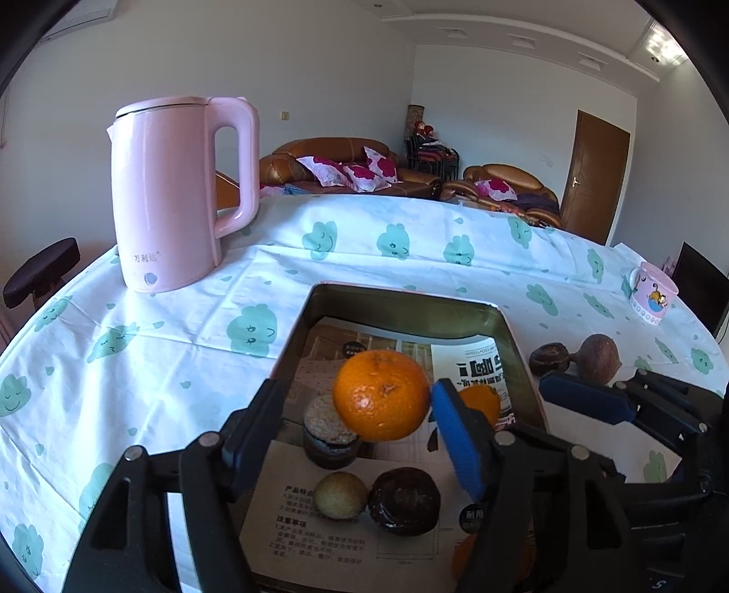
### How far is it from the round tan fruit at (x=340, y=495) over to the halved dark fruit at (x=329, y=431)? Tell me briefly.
Straight-line distance, the round tan fruit at (x=340, y=495) to the halved dark fruit at (x=329, y=431): 3.2 cm.

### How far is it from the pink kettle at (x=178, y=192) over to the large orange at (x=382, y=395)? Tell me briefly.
Straight-line distance, the pink kettle at (x=178, y=192) to the large orange at (x=382, y=395): 28.3 cm.

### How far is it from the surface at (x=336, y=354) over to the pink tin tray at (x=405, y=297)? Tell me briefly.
Straight-line distance, the surface at (x=336, y=354) to the pink tin tray at (x=405, y=297): 6.9 cm.

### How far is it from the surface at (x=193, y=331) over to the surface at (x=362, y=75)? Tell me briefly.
Straight-line distance, the surface at (x=193, y=331) to the surface at (x=362, y=75): 374.3 cm.

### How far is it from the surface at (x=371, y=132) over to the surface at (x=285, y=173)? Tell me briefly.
Straight-line distance, the surface at (x=371, y=132) to the surface at (x=285, y=173): 180.4 cm.

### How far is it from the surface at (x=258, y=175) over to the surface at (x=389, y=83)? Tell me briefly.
Straight-line distance, the surface at (x=258, y=175) to the surface at (x=389, y=83): 409.1 cm.

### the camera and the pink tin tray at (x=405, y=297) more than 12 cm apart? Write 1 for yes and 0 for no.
1

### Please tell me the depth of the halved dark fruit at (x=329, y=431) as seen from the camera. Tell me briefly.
The halved dark fruit at (x=329, y=431) sits 12.6 cm from the camera.

